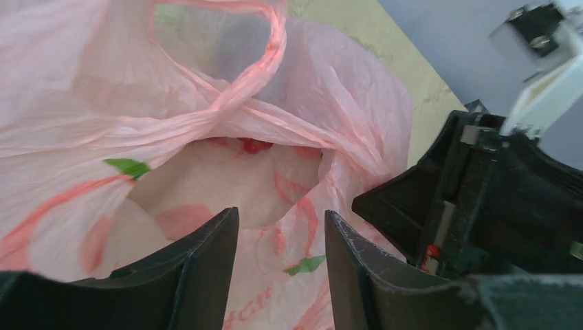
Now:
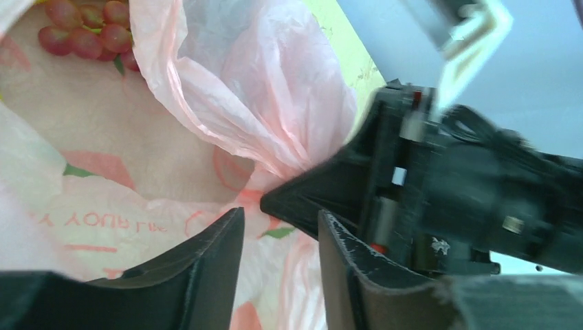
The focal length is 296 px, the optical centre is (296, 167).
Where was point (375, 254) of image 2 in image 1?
on the gripper
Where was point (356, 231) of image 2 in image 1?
moved
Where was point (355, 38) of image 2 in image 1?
[421, 62]
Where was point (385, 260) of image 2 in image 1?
on the gripper
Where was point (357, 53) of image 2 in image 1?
[423, 76]
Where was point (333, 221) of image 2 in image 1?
on the gripper
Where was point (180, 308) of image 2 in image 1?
on the gripper
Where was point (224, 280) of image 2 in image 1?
on the gripper
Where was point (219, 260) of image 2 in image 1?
on the gripper
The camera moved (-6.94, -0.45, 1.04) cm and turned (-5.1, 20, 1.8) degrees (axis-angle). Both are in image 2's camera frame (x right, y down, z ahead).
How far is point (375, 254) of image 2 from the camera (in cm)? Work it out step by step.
Same point in image 1: it moves with the camera, so can't triangulate
Depth ≈ 9.0 cm
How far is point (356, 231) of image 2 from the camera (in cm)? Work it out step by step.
Same point in image 1: it moved, so can't triangulate
Depth ≈ 17.6 cm
